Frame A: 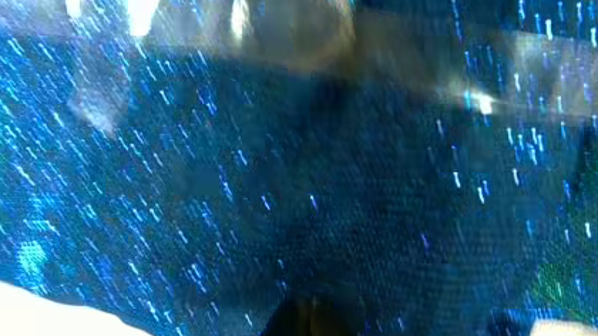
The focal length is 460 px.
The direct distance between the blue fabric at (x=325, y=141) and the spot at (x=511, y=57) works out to 2.5 inches.
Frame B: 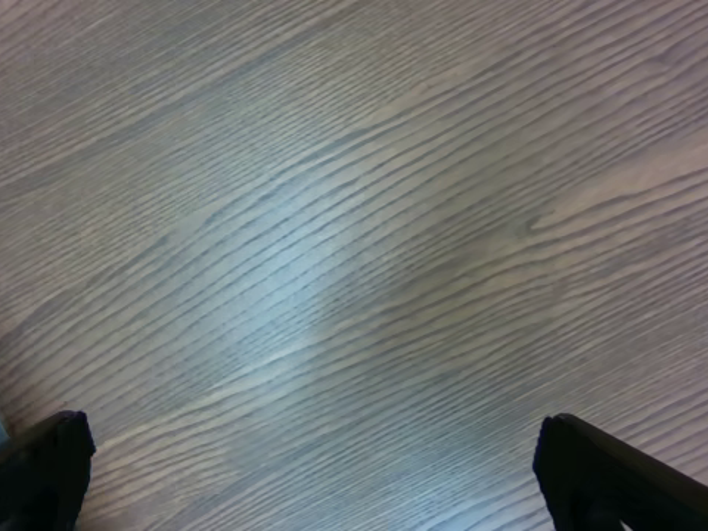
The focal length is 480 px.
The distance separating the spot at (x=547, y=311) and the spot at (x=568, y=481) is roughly 11.6 inches.
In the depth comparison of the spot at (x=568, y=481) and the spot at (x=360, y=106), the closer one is the spot at (x=568, y=481).
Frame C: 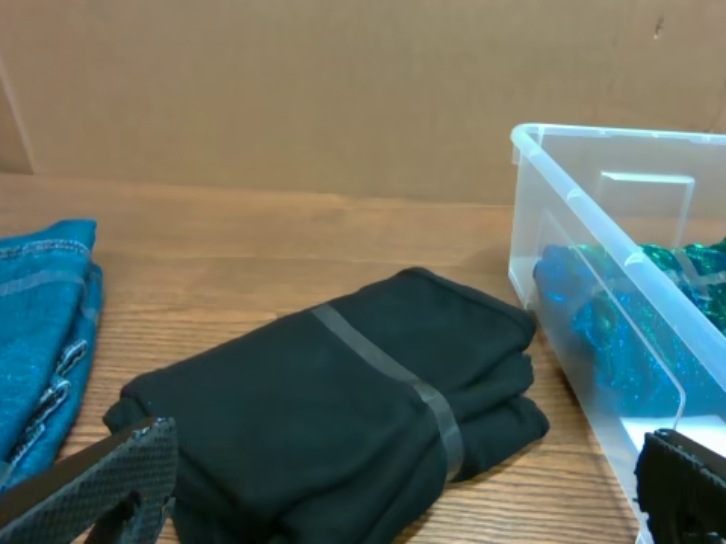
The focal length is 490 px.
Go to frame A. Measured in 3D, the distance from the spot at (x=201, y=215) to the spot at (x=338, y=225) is 1.8 inches.
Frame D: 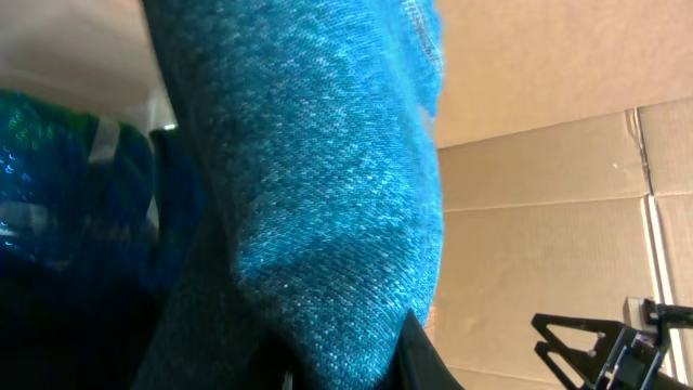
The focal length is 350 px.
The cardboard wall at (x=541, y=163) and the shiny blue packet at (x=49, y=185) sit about 35.0 inches from each other.
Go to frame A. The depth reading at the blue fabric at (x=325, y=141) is 6.0 inches.
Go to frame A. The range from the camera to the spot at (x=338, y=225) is 6.1 inches.
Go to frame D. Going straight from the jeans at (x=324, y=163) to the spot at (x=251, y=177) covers 0.6 inches.
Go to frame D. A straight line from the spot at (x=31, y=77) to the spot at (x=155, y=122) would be 3.3 inches long.
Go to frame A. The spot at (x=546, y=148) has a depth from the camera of 5.6 inches.
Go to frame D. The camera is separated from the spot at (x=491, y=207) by 34.6 inches.
